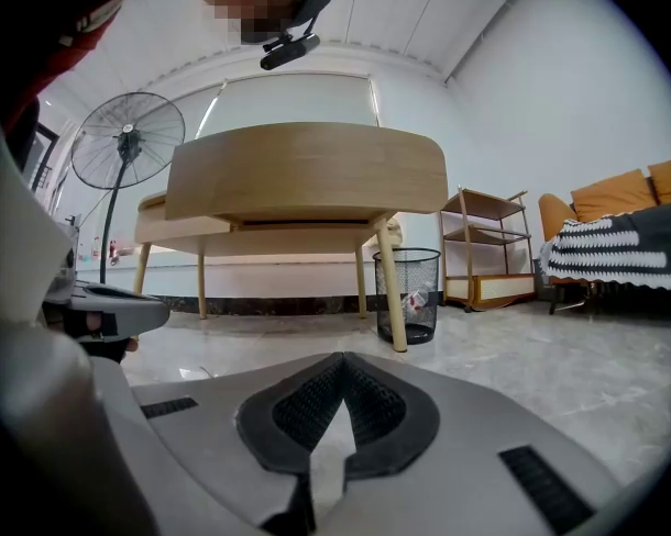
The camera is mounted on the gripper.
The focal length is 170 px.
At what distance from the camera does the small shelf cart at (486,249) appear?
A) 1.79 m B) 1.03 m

B

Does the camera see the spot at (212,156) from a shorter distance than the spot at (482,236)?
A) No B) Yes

B

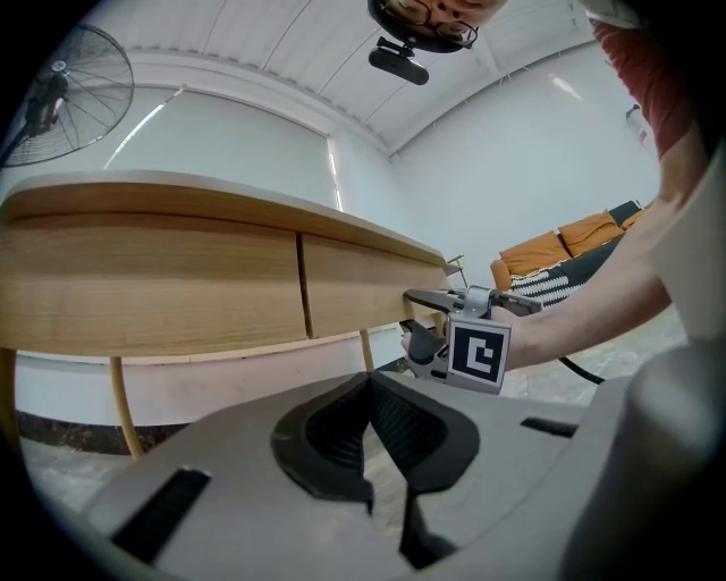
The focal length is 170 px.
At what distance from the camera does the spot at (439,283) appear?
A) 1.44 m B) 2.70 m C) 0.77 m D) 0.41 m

D

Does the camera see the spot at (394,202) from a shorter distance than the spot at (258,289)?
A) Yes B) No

B

